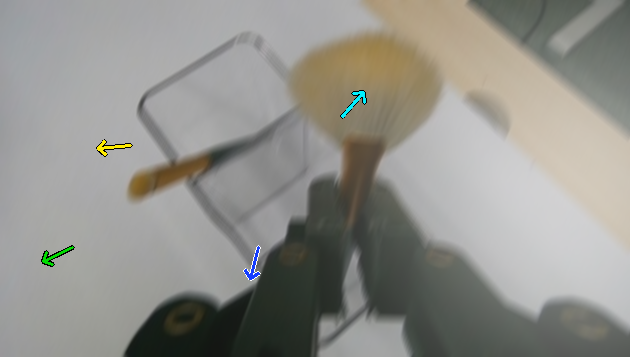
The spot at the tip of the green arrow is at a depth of 22.0cm.
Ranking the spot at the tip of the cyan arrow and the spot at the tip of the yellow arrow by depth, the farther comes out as the spot at the tip of the yellow arrow.
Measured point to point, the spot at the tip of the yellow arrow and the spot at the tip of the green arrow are 8.6cm apart.
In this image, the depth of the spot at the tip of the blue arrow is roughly 21.7cm.
